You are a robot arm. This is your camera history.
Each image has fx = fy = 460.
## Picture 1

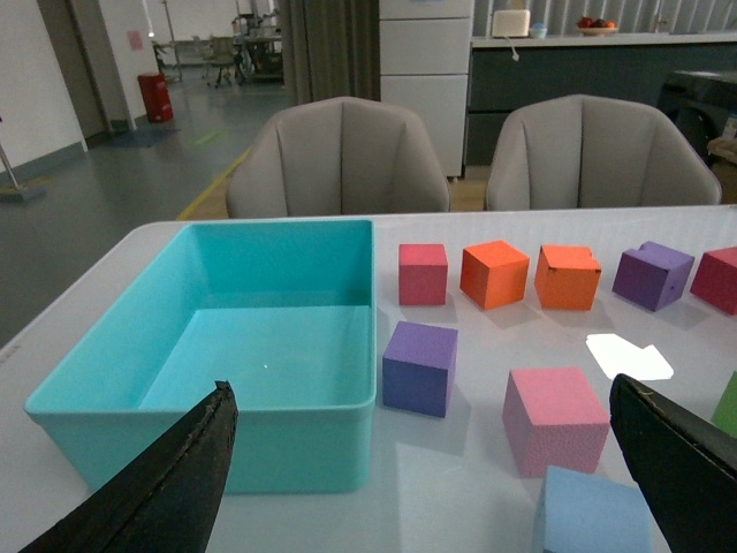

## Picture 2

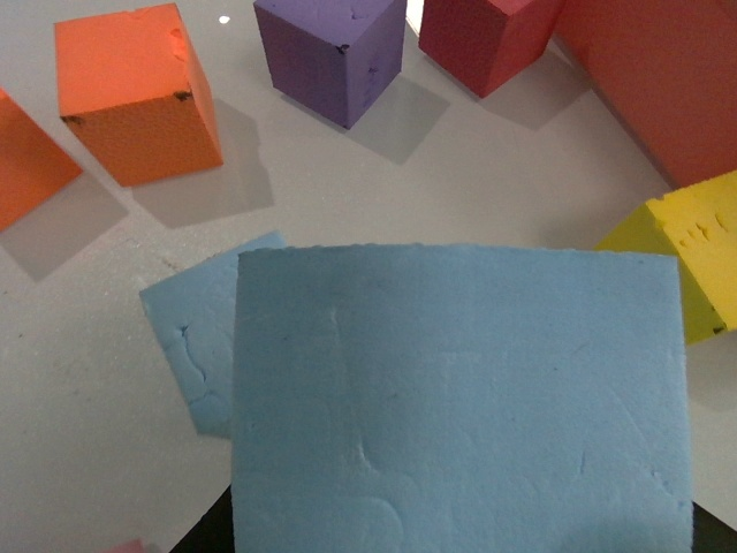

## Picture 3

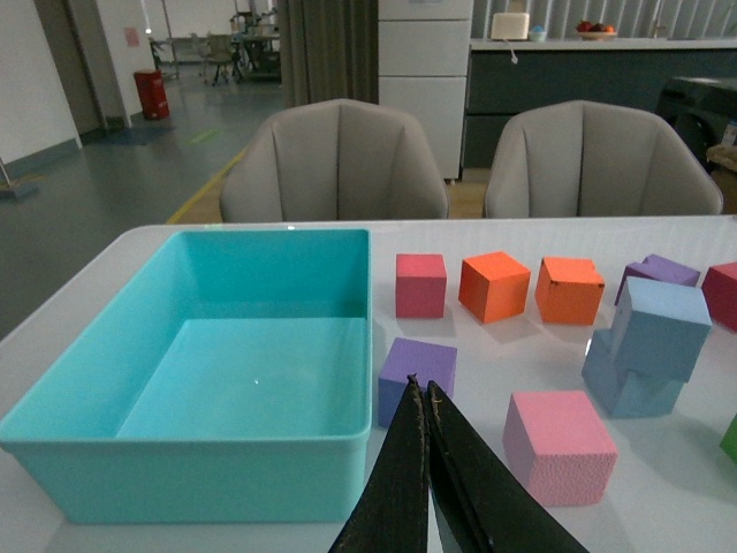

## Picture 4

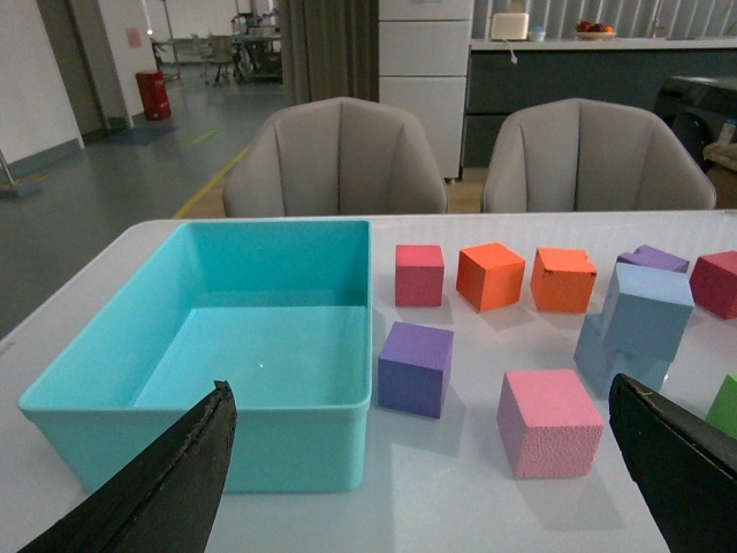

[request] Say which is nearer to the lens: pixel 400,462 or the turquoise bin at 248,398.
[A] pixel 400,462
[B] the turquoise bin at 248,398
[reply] A
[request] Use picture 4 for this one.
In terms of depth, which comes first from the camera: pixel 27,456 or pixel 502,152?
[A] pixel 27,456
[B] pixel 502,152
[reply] A
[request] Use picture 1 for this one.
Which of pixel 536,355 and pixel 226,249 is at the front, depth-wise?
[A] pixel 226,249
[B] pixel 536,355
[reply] B
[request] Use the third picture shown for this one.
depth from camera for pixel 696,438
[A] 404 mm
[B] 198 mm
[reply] A
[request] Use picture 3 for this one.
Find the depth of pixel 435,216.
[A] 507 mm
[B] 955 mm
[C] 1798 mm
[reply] B
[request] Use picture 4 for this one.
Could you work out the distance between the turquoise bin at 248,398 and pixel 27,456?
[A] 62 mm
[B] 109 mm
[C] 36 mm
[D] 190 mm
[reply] D
